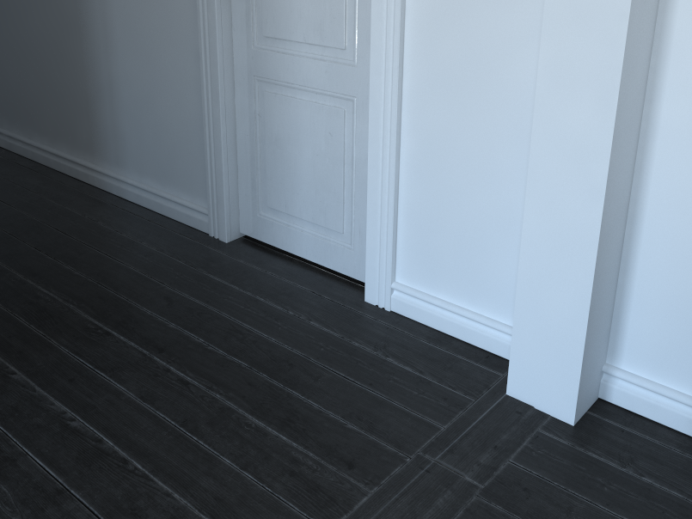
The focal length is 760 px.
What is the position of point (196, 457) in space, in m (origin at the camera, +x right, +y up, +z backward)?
(-0.41, -0.54, -2.16)

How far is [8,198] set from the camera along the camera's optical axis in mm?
3879

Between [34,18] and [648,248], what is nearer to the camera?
[648,248]

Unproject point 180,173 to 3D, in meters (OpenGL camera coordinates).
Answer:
(-0.78, 0.41, -3.53)

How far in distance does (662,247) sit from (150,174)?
245 centimetres

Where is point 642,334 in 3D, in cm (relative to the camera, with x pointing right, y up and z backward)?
(87, -22, -228)

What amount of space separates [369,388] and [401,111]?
929 mm

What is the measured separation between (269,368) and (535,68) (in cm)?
128

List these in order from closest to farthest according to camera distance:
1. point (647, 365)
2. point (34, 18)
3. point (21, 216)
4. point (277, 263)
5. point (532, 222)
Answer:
point (532, 222), point (647, 365), point (277, 263), point (21, 216), point (34, 18)

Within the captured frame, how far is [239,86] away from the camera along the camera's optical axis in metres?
3.14

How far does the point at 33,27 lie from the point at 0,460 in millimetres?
2686

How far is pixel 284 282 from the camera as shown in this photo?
3.09 metres

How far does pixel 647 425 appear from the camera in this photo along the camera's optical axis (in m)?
2.32

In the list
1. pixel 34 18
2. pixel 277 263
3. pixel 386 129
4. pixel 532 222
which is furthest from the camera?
pixel 34 18

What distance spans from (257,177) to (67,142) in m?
1.47

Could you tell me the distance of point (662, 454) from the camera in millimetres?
2207

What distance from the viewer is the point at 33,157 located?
439cm

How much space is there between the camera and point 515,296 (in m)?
2.53

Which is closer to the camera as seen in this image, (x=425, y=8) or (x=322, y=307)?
(x=425, y=8)

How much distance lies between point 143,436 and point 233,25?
168cm

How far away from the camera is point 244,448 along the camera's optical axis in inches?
86.6

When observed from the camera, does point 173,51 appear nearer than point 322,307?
No

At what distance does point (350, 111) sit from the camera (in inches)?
110
